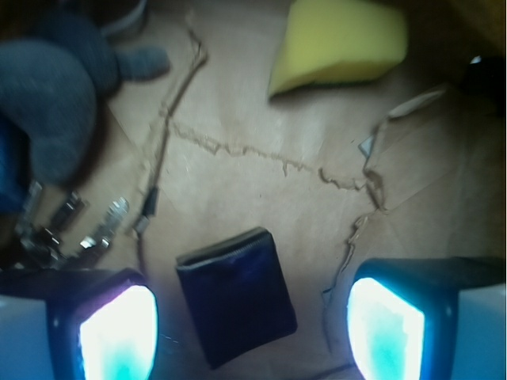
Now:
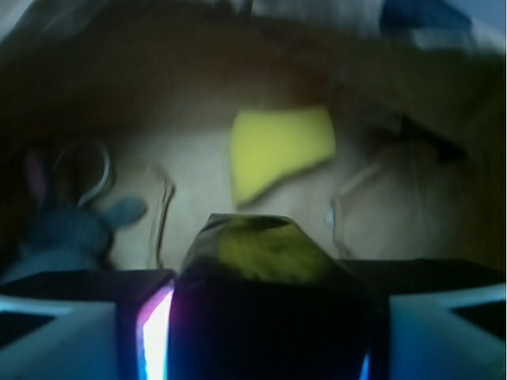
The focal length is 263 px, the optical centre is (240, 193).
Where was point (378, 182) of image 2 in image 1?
[427, 124]
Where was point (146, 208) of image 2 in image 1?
[169, 67]
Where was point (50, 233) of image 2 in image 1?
[57, 34]
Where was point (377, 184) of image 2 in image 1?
[426, 125]
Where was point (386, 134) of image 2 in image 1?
[448, 78]
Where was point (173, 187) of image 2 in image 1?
[206, 54]
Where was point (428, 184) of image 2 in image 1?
[477, 142]
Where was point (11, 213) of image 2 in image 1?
[18, 32]
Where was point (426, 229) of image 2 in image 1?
[462, 190]
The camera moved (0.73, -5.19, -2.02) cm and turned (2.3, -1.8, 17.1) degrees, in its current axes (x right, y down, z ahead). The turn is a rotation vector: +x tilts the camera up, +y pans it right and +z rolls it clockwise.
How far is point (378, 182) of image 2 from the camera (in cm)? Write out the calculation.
In image 1: (427, 124)
Lens distortion: too large to triangulate
Depth by eye ≈ 14.9 cm
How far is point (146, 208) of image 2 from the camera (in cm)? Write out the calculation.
In image 1: (169, 67)
Lens distortion: small
Corrected for the turn = (169, 67) rotated by (-2.3, 1.8, -17.1) degrees = (147, 105)
Parallax in y = 105 - 208 = -103 px
Pixels from centre = 105 - 193 = -88 px
Depth = (focal length × move down - pixels from centre × move ahead) / parallax = (263 × (-5.19) - (-88) × (-2.02)) / (-103) = (-1364.97 - 177.76) / (-103) = -1542.73 / (-103) = 15.0 cm
